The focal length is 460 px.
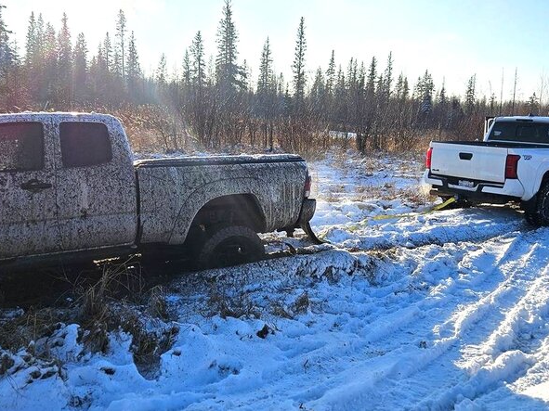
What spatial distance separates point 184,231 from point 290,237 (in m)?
2.60

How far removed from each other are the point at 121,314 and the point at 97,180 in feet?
4.89

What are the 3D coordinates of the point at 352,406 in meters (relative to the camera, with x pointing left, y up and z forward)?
(-0.55, -1.42, 3.26)

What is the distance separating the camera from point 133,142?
1741 cm

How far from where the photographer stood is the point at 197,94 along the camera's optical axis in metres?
20.1

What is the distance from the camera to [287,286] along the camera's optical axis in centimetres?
554

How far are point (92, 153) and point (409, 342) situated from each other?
147 inches

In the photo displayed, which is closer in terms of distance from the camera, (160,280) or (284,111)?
(160,280)

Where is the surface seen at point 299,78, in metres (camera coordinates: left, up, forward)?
(-3.61, 18.28, 66.38)

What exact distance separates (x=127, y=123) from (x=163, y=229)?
13.7 metres

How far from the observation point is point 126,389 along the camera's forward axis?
3.38 meters

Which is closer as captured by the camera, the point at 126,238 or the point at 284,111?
the point at 126,238

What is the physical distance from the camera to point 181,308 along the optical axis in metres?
4.72

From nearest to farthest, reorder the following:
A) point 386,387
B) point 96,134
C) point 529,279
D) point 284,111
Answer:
point 386,387 → point 96,134 → point 529,279 → point 284,111

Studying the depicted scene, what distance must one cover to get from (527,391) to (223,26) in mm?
69251

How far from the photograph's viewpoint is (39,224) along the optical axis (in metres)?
4.61

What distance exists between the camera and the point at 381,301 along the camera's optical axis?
5203mm

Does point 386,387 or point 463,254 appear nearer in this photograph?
point 386,387

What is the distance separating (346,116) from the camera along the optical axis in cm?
2687

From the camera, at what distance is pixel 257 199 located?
5.93 m

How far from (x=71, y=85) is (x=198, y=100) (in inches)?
1617

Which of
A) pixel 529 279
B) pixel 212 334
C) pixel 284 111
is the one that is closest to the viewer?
pixel 212 334

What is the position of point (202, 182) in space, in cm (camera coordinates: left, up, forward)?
(85, 28, 550)
